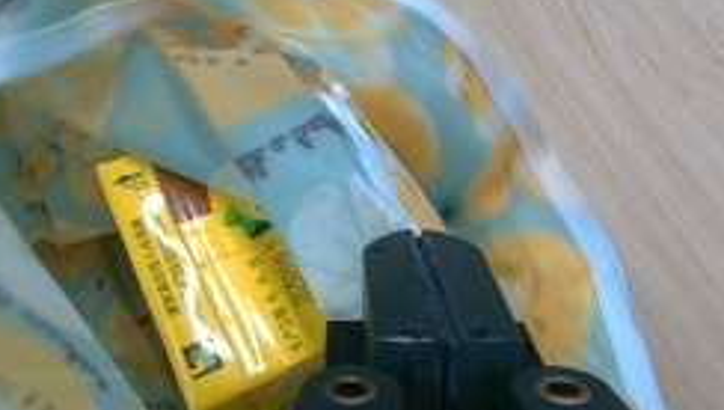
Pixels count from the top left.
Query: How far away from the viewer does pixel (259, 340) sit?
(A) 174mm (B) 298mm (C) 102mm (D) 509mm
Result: C
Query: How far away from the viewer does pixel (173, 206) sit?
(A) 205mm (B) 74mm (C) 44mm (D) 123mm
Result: D
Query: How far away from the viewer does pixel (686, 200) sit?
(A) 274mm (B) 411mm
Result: A
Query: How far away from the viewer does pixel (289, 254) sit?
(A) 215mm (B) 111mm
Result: B
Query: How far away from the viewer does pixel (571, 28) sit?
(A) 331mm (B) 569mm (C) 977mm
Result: A
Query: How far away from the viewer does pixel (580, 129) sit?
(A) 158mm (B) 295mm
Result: B
